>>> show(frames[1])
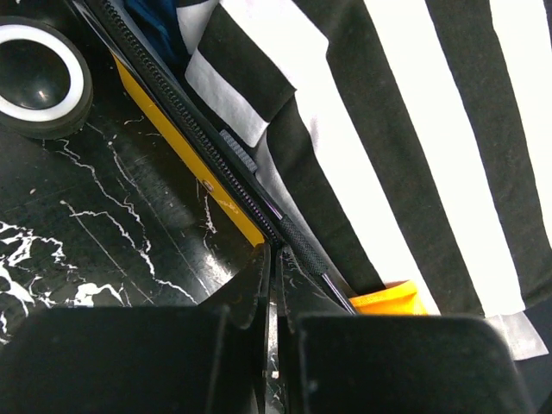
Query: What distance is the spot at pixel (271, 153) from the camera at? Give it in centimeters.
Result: 14.2
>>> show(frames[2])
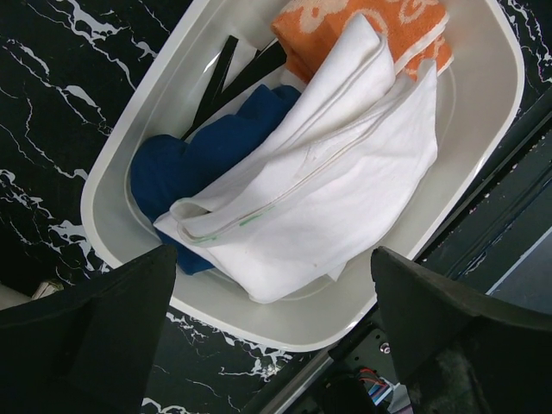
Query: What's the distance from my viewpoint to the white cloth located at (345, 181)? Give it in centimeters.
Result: 25.9
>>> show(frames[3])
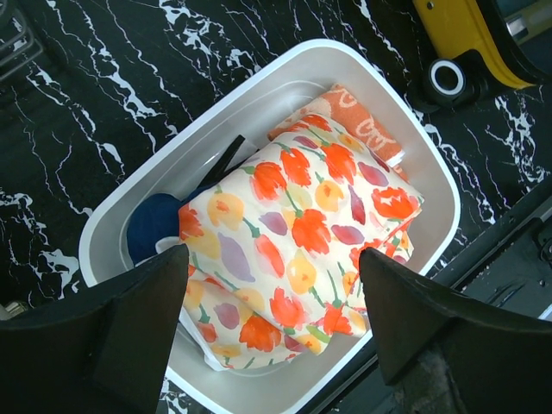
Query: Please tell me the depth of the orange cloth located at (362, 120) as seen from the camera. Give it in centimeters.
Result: 38.6
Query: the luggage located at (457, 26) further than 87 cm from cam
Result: no
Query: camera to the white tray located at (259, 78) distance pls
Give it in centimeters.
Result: 32.5
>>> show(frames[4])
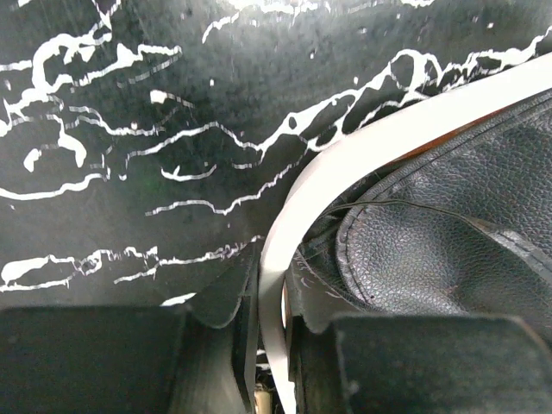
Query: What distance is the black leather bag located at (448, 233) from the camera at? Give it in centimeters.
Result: 12.9
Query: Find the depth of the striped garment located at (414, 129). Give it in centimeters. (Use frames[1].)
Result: 13.2
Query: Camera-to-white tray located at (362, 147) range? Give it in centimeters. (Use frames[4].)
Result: 10.3
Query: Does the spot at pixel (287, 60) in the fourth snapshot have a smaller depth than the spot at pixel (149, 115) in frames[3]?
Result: yes
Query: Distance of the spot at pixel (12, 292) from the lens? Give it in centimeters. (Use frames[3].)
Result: 34.1
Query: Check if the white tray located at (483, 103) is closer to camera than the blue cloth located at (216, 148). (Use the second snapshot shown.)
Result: no
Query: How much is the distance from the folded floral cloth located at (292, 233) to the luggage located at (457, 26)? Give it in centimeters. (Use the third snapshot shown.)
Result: 34.6
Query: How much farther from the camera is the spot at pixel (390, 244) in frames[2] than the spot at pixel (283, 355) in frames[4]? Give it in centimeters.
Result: 21.6
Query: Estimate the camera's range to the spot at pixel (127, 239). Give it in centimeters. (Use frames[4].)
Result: 18.4
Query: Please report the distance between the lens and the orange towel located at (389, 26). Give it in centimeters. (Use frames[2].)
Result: 28.8
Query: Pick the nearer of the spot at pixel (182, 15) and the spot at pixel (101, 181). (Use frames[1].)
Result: spot at pixel (182, 15)
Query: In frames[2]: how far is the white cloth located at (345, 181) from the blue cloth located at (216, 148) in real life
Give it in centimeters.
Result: 10.0
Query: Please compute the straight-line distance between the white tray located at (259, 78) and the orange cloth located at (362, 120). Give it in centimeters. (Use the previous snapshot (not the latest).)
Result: 13.3
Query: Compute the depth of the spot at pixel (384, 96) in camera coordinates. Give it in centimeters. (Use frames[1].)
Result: 12.8
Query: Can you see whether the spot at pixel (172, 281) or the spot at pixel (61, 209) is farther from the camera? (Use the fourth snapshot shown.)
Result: spot at pixel (172, 281)
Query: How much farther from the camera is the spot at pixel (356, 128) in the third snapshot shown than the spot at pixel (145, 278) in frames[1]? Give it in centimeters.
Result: 15.7
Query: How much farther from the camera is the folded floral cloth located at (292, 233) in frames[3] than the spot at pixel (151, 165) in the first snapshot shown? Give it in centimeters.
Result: 4.6
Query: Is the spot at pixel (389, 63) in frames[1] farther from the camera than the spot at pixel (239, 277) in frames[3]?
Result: no
